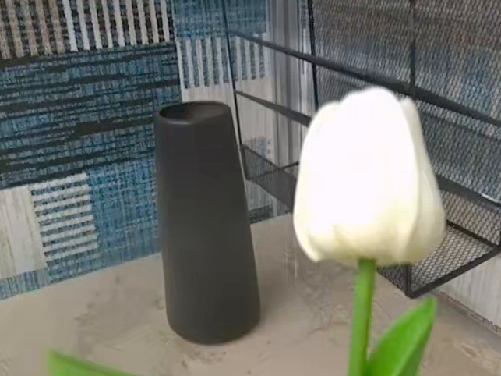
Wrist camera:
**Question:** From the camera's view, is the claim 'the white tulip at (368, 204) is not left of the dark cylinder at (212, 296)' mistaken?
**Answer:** No.

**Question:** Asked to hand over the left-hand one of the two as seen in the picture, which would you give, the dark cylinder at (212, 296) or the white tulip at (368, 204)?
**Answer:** The dark cylinder.

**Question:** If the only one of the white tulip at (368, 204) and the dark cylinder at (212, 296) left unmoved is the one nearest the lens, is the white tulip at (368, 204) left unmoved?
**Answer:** Yes.

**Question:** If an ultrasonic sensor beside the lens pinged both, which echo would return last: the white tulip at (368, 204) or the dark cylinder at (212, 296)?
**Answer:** The dark cylinder.

